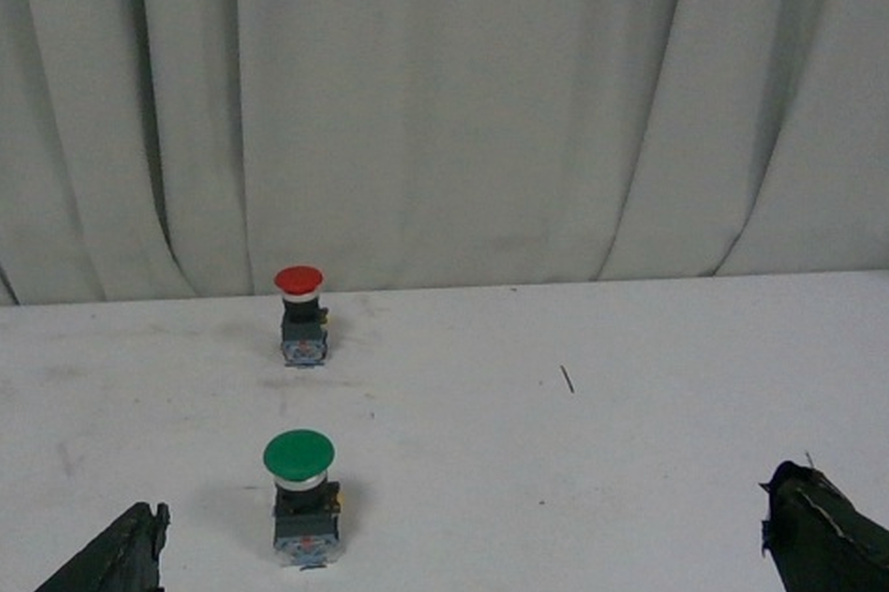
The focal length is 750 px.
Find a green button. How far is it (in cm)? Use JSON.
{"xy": [296, 456], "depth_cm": 39.4}
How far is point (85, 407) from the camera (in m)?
0.57
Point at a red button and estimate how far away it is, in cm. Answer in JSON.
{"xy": [296, 281], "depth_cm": 57.7}
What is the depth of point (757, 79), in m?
0.60
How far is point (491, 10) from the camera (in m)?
0.56
